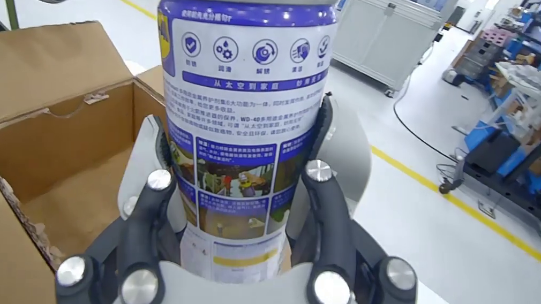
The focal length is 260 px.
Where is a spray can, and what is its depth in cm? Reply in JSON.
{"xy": [247, 19], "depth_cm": 6.5}
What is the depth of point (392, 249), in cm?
122.2
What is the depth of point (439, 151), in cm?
210.1
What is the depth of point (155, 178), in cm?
8.7
